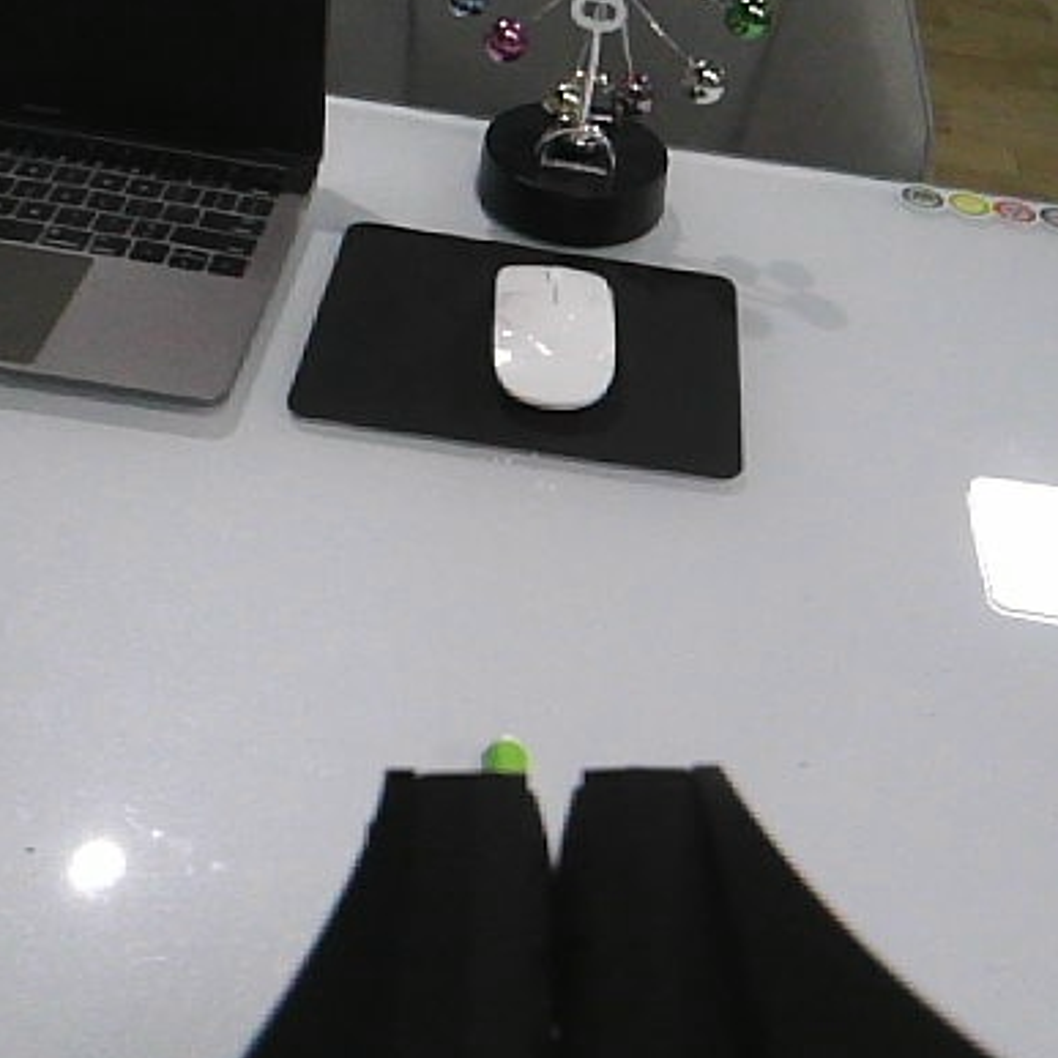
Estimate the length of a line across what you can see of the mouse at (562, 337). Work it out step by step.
True size ≈ 5.7 cm
Edge pixels: (493, 337), (613, 337)
Apparent size = 613 − 493 = 120 px
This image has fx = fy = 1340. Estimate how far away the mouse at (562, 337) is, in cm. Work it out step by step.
Depth = focal length × true size ÷ apparent size = 1340 × 5.7 ÷ 120 = 63.6 cm
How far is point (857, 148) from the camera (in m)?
0.867
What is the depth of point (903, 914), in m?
0.455
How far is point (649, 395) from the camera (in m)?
0.639
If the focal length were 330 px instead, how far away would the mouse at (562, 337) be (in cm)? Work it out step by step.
Depth = focal length × true size ÷ apparent size = 330 × 5.7 ÷ 120 = 15.7 cm
